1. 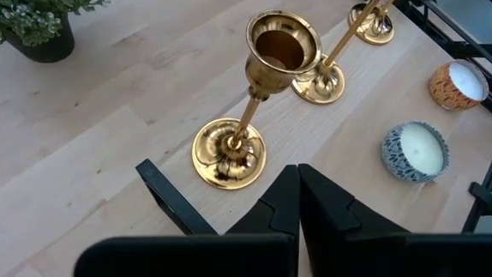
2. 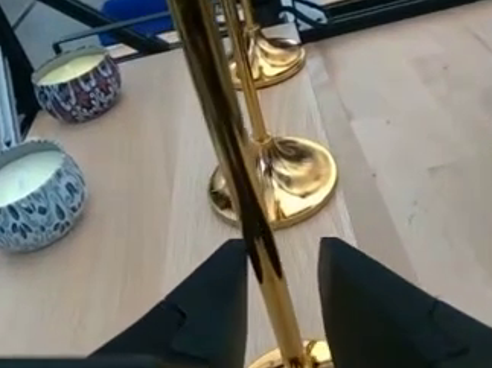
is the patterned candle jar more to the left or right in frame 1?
Right
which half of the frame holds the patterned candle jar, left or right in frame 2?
Left
